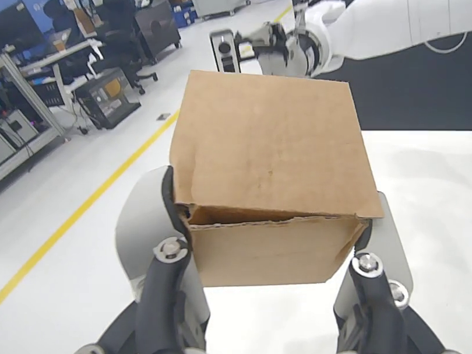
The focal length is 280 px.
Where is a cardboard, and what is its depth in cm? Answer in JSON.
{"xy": [277, 196], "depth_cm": 10.2}
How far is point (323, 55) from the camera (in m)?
0.416
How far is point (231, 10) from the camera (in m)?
5.583
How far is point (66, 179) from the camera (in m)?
2.253
